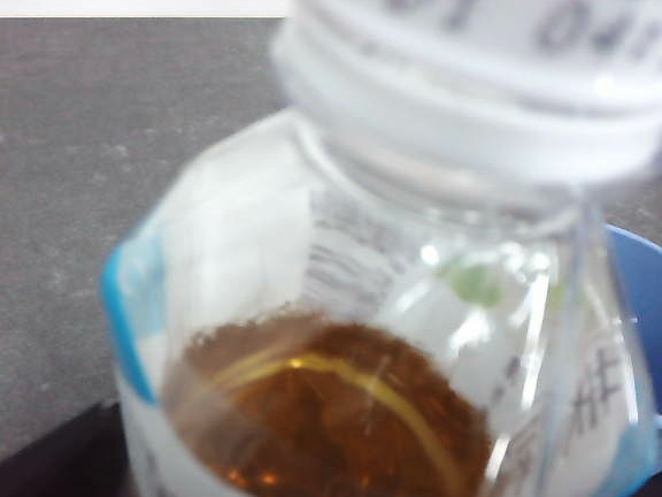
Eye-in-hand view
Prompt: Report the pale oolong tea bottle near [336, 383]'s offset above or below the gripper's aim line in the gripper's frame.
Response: down by 78 mm

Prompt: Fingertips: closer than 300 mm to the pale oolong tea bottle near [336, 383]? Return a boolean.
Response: true

